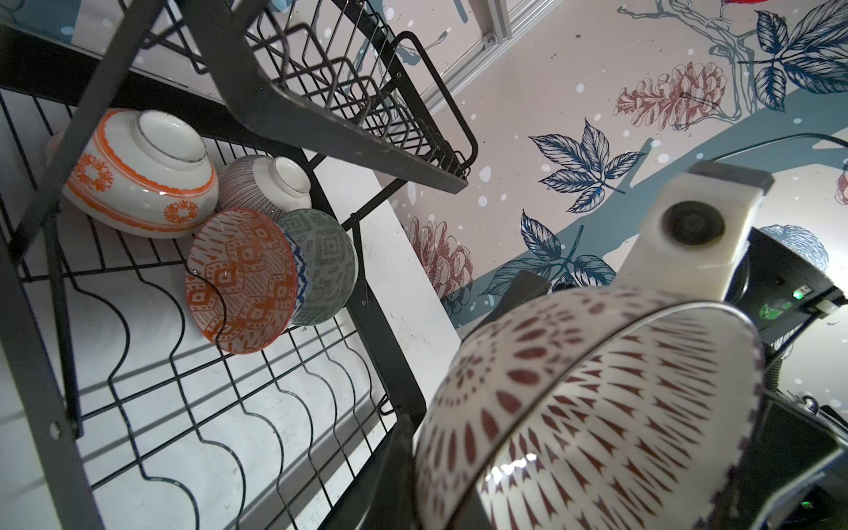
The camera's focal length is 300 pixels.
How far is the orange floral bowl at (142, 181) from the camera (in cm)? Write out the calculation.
True size ≈ 9.7 cm
Edge pixels: (121, 230), (182, 120)
Size in the image = √((182 − 121)² + (230 − 120)²) = 126 px
Distance from the camera = focal length × true size ÷ size in the image = 300 × 9.7 ÷ 126 = 23.1 cm
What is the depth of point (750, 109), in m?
0.525
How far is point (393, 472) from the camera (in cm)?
7.0
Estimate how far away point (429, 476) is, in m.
0.063
